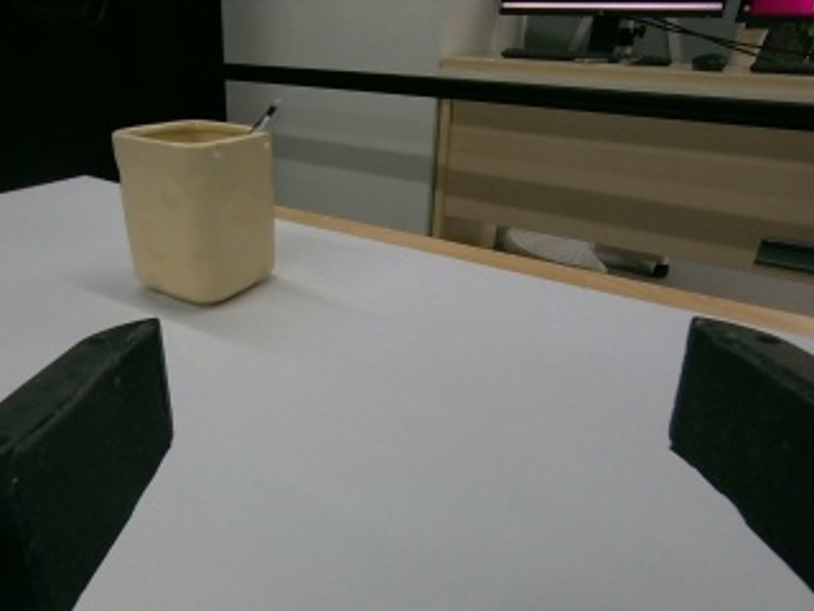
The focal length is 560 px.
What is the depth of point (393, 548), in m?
0.203
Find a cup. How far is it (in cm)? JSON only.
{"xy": [197, 164], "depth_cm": 33.0}
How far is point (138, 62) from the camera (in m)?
1.290
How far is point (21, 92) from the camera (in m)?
1.060
